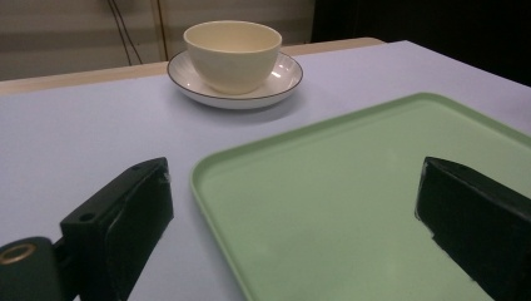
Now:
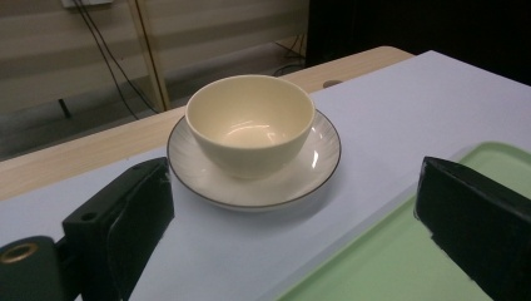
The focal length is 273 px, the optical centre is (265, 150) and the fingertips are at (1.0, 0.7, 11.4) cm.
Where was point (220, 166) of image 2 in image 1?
[208, 79]
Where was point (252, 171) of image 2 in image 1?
[231, 83]
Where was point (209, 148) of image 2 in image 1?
[201, 58]
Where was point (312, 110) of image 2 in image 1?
[279, 40]
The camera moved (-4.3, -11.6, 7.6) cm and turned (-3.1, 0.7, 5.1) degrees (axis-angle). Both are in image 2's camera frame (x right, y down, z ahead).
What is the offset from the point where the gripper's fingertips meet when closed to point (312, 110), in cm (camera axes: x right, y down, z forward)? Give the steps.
Match in image 1: (279, 40)
Lens distortion: small
With the camera's turn undone = (279, 40) rotated by (3.1, -0.7, -5.1) degrees = (265, 22)
Parallax in y = 22 - 110 = -88 px
Pixels from centre = 22 - 150 = -128 px
Depth = (focal length * move down - pixels from centre * move ahead) / parallax = (273 * (-11.6) - (-128) * 7.6) / (-88) = (-3166.8 - (-972.8)) / (-88) = -2194 / (-88) = 24.9 cm
Right of the camera = (x - centre x) * depth / focal length = (312 - 265) * 24.9 / 273 = 4.3 cm
Down from the camera = (y - centre y) * depth / focal length = (110 - 150) * 24.9 / 273 = -3.6 cm
Offset = (right, down, depth) - fingertips = (4.3, -3.6, 24.9) - (1.0, 0.7, 11.4) = (3.3, -4.3, 13.5) cm
Between the fingers? no
